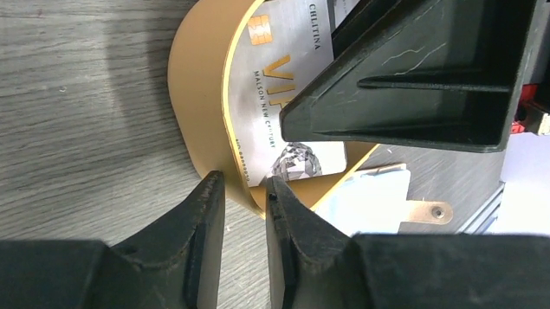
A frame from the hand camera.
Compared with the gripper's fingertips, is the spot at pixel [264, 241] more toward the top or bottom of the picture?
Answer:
Bottom.
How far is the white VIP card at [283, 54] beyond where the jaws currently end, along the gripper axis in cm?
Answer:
Approx. 4.0 cm.
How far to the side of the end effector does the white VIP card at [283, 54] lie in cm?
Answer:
1.6 cm to the right.
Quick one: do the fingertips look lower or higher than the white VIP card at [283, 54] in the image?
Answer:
Lower.
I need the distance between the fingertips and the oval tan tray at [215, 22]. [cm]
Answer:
Approx. 6.1 cm.
